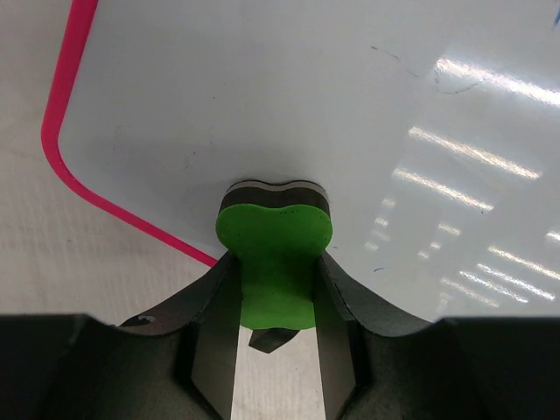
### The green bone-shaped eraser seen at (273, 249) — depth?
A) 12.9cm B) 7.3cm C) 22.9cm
A) 12.9cm

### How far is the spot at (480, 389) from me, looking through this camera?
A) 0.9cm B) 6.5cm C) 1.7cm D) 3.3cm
D) 3.3cm

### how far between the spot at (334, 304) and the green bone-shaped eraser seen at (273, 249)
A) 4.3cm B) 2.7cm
A) 4.3cm

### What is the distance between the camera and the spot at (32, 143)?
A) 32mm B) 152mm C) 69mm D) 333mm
B) 152mm

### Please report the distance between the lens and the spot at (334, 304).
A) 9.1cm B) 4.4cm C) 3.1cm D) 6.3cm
A) 9.1cm

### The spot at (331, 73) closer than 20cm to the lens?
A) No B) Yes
B) Yes

